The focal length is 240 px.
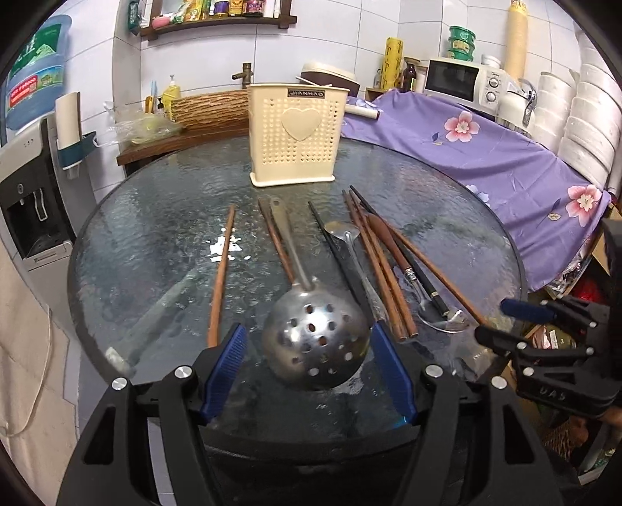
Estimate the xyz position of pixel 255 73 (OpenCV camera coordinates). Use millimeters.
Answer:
(-285, -984, 926)

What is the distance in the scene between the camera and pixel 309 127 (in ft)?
1.001

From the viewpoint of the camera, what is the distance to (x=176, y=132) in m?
0.694

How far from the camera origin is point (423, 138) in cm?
81.4

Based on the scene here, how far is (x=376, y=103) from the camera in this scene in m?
1.054

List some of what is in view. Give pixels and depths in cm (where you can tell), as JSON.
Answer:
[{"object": "purple flowered cloth", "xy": [486, 156], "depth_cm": 62.5}, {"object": "water dispenser", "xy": [31, 175]}, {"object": "perforated metal ladle", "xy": [317, 343], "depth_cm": 12.7}, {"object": "cream utensil holder", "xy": [297, 132], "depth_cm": 30.6}, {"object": "microwave", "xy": [463, 82]}, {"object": "metal spoon", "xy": [439, 317], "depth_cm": 18.5}]

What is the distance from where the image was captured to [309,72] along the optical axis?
87.9 cm

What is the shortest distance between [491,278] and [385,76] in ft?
4.453

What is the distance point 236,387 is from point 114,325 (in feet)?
0.418

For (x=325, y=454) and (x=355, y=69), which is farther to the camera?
(x=355, y=69)

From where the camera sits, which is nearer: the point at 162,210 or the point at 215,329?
the point at 215,329

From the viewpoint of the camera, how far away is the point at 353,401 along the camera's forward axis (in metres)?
0.133

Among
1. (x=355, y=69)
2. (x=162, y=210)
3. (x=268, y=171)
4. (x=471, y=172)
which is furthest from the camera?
(x=355, y=69)

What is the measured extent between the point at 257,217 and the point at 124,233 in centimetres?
18.6

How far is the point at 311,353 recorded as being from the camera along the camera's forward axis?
12.6 centimetres

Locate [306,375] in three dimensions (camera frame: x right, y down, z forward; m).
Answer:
(-0.002, 0.065, 0.128)

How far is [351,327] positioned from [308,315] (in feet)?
0.085

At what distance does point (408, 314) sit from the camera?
180mm
